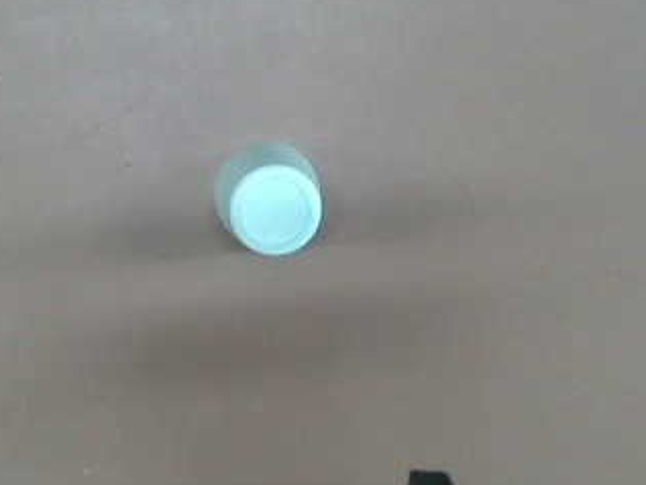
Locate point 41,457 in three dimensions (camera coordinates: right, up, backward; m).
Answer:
(-0.208, -0.159, -0.571)

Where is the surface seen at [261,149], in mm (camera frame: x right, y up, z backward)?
(-44, 65, -551)

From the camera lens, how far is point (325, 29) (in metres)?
0.544

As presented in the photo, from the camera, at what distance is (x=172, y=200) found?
551mm

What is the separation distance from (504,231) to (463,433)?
0.155 m

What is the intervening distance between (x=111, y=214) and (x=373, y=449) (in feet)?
0.859

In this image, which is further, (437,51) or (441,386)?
(441,386)

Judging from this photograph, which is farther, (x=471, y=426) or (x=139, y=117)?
(x=471, y=426)

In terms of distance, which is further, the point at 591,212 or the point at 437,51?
the point at 591,212

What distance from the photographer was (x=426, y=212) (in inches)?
22.77

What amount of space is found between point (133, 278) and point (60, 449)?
141 millimetres

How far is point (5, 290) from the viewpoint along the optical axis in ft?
1.790

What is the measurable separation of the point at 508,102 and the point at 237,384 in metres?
0.281

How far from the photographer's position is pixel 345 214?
570 mm

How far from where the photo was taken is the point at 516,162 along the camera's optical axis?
0.580 m

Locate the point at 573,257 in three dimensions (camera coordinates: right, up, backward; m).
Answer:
(0.181, -0.010, -0.599)

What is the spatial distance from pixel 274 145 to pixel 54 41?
169mm

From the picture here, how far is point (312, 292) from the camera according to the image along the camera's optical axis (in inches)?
22.72

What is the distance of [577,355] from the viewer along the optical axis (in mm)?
614

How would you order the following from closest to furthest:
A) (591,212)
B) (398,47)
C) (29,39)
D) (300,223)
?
(300,223)
(29,39)
(398,47)
(591,212)

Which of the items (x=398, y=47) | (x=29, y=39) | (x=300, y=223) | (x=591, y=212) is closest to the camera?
(x=300, y=223)

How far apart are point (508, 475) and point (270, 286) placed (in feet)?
0.771

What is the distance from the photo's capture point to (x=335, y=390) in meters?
0.593
